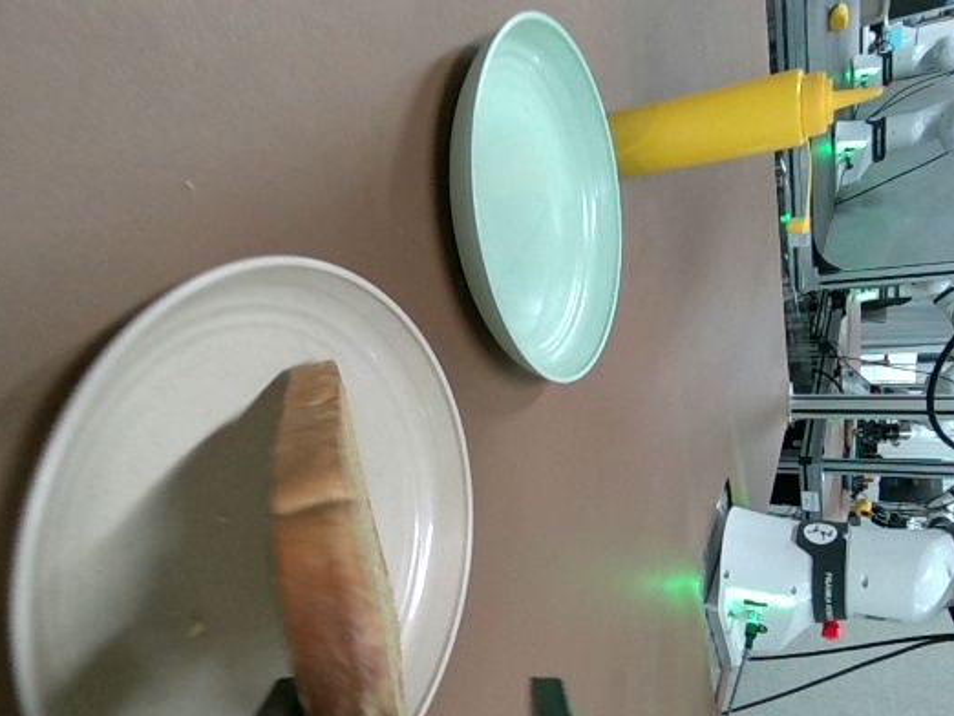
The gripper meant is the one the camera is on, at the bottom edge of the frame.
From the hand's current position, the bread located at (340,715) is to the left.
